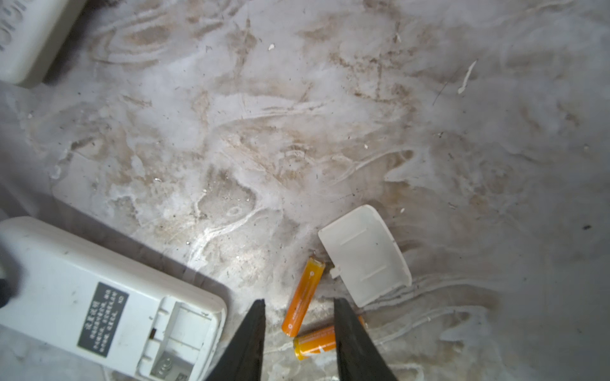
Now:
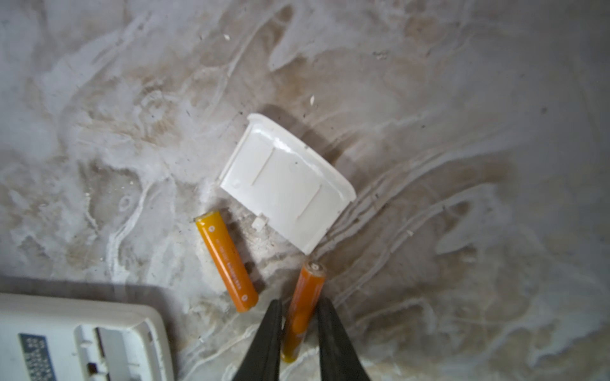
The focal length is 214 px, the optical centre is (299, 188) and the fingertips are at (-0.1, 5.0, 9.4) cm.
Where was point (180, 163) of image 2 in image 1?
[294, 205]
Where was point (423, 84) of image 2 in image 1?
[469, 233]
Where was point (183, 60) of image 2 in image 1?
[330, 143]
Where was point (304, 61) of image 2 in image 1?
[407, 185]
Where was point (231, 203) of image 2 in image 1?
[318, 248]
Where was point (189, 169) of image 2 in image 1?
[298, 211]
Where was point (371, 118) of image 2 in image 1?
[433, 238]
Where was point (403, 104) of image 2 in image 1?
[454, 239]
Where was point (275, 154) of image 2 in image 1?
[366, 232]
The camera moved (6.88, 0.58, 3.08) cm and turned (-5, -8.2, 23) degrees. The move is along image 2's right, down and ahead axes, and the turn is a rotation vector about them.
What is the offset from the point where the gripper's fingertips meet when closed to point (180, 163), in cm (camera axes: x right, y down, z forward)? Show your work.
Match in image 1: (294, 205)
Lens distortion: small
With the camera's turn undone = (294, 205) rotated by (5, 8.2, -23) degrees = (327, 181)
Parallax in x = 327 - 180 = 147 px
Pixels from centre = 327 - 299 = 28 px
Depth = (focal length * move right - pixels from centre * move ahead) / parallax = (214 * 6.88 - 28 * 3.08) / 147 = (1472.32 - 86.24) / 147 = 1386.08 / 147 = 9.4 cm
Right of the camera = (x - centre x) * depth / focal length = (180 - 299) * 9.4 / 214 = -5.2 cm
Down from the camera = (y - centre y) * depth / focal length = (163 - 188) * 9.4 / 214 = -1.1 cm
From the fingertips = (right, down, depth) - fingertips = (-5.2, -1.1, 9.4) - (-0.1, 5.0, 9.4) = (-5.1, -6.1, 0.0) cm
Between the fingers? no
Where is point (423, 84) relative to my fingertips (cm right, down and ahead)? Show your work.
Match in image 1: (469, 233)
Lens distortion: small
With the camera's turn undone = (469, 233) rotated by (5, 8.2, -23) degrees = (526, 133)
Parallax in x = 526 - 423 = 103 px
Pixels from centre = 526 - 299 = 227 px
Depth = (focal length * move right - pixels from centre * move ahead) / parallax = (214 * 6.88 - 227 * 3.08) / 103 = (1472.32 - 699.16) / 103 = 773.16 / 103 = 7.5 cm
Right of the camera ≈ 4.3 cm
Down from the camera ≈ -3.4 cm
From the fingertips = (right, down, depth) - fingertips = (4.3, -3.4, 7.5) - (-0.1, 5.0, 9.4) = (4.4, -8.4, -1.9) cm
Between the fingers? no
